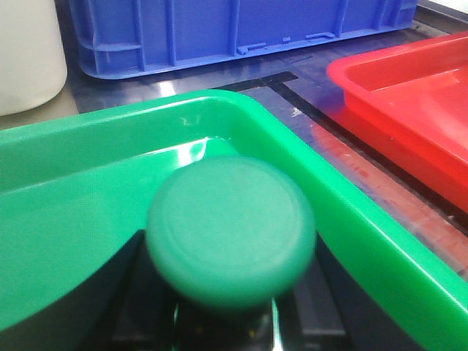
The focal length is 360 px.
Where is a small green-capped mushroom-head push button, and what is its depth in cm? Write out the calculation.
Position in the image: (231, 237)
Opposite edges: (147, 233), (314, 233)
Apparent size = 314 - 147 = 167 px
Actual size ≈ 3.6 cm
Depth = focal length · actual size / apparent size = 360 · 3.6 / 167 = 7.8 cm
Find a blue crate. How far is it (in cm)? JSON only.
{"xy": [129, 38], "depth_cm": 30.9}
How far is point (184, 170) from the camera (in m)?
0.086
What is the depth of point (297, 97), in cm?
32.6
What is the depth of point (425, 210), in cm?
22.3
